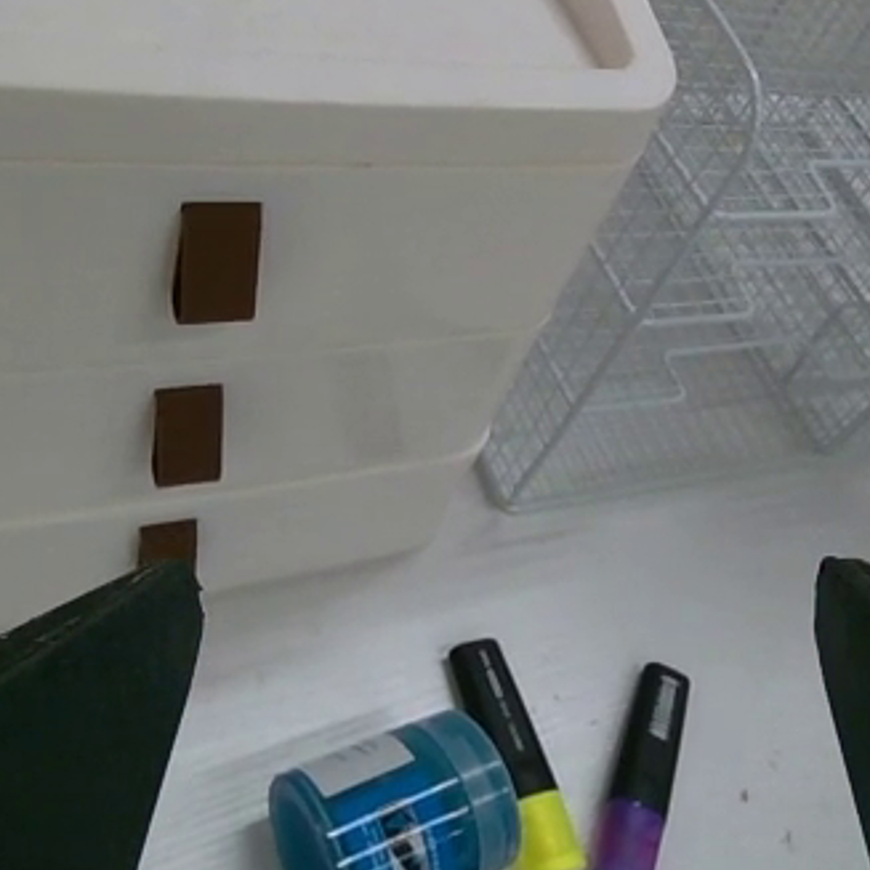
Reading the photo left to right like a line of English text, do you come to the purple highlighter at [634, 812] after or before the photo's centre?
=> After.
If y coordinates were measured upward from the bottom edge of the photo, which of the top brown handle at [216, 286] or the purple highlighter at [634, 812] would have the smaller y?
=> The purple highlighter.
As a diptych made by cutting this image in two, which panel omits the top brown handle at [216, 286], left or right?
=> Right.
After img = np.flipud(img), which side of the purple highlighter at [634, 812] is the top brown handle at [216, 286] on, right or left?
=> Left.
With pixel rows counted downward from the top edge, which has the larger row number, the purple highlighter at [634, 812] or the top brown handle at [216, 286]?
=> The purple highlighter.
